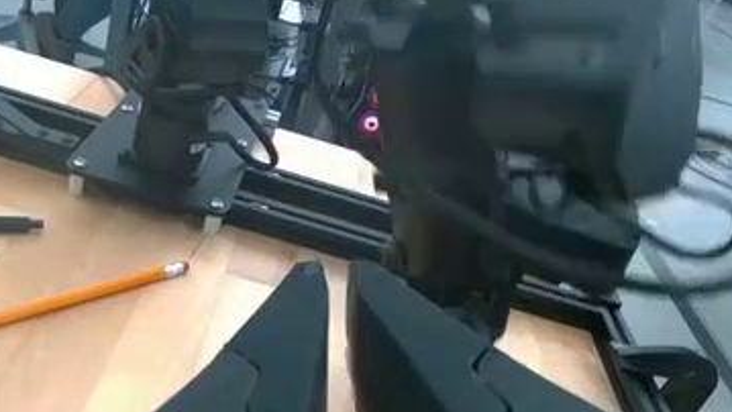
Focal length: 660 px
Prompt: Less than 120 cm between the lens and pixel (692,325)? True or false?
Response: false

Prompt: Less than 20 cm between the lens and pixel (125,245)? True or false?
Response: false

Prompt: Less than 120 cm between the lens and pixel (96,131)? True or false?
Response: true

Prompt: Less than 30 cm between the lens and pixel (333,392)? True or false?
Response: false

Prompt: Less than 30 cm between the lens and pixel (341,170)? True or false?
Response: false

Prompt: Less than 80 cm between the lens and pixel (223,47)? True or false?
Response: true

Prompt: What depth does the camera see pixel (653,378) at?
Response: 49.3 cm

